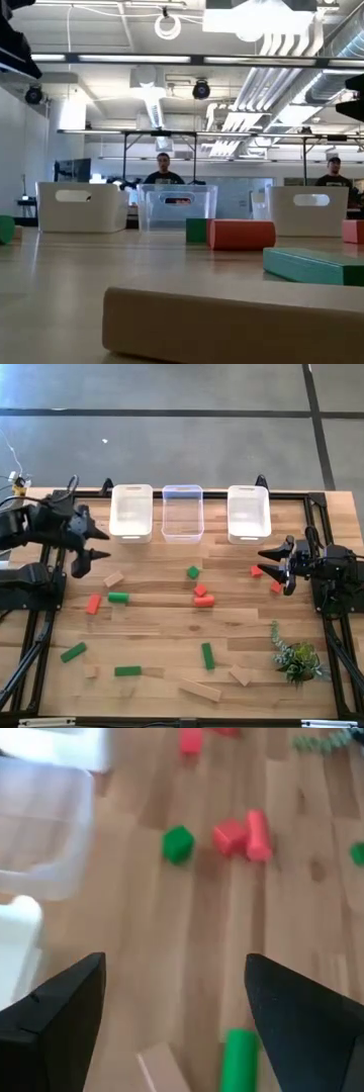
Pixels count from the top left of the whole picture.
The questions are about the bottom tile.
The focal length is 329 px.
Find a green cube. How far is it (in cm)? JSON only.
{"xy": [178, 842], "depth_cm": 38.8}
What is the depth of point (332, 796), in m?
0.48
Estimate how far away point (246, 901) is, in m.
0.39
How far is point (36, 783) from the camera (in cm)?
46.7
